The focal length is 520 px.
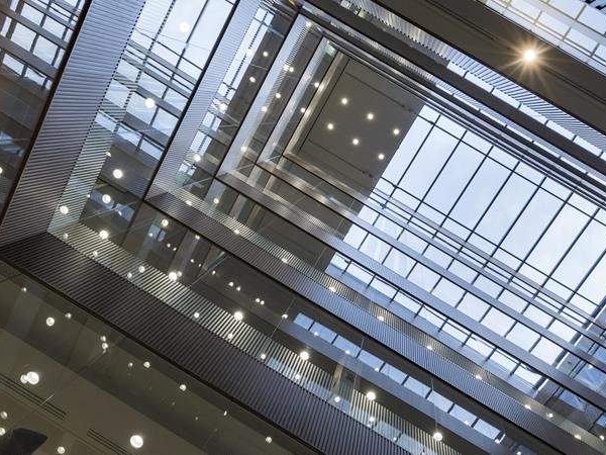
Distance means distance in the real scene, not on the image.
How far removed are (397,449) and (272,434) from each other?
1.80 m

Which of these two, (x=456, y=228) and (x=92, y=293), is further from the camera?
(x=456, y=228)

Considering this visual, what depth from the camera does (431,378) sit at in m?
9.21

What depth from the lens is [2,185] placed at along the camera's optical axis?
638 centimetres

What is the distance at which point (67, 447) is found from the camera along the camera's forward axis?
490 centimetres

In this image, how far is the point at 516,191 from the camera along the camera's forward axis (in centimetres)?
1923

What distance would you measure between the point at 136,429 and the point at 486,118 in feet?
32.0

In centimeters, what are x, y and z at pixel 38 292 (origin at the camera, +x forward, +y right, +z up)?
(640, -319, -79)

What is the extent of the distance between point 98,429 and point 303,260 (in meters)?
6.36

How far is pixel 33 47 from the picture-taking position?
20.6 feet

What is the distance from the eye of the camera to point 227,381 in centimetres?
648

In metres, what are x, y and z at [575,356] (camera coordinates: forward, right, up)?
(13.61, 7.26, -3.43)

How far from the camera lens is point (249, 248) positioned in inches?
404

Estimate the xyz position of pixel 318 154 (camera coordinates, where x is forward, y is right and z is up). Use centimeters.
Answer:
(1724, 53, 243)

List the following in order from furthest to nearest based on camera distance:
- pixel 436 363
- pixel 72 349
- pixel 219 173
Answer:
pixel 219 173, pixel 436 363, pixel 72 349

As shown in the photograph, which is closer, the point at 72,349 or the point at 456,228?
the point at 72,349

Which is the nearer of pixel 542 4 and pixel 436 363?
pixel 542 4

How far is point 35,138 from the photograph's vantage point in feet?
20.6

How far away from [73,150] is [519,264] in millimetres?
16412

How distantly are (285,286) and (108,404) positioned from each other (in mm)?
4379

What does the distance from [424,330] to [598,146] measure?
5627mm

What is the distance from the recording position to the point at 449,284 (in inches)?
560

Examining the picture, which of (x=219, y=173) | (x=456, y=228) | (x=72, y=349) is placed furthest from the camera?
(x=456, y=228)
